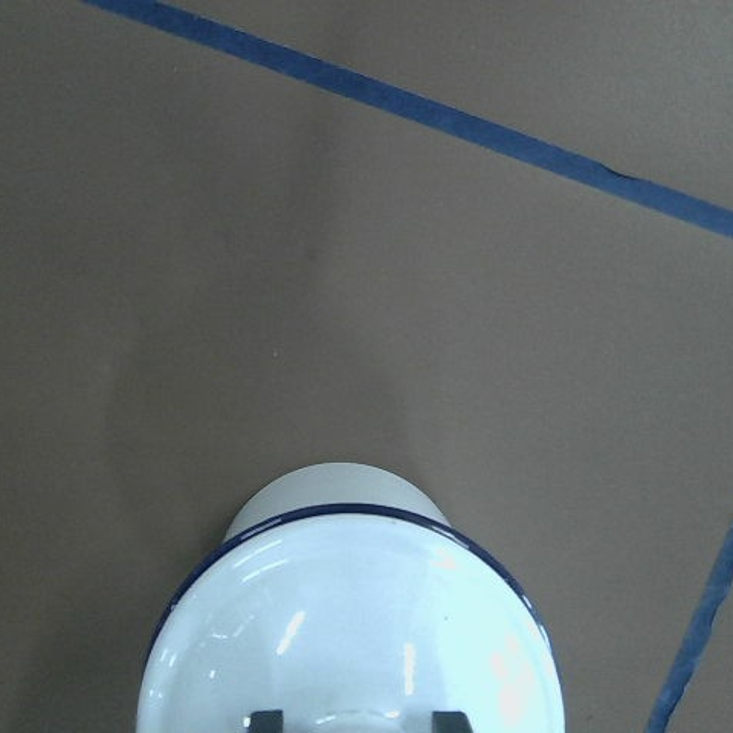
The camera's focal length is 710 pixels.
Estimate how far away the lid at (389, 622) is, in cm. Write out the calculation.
True size ≈ 9.6 cm
Endpoints: (164, 622), (538, 622)
Size in the image = 538 - 164 = 374 px
Depth = focal length · true size / size in the image = 710 · 9.6 / 374 = 18.2 cm
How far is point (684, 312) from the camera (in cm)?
27.3
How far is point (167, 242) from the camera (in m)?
0.275
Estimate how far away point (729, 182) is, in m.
0.270
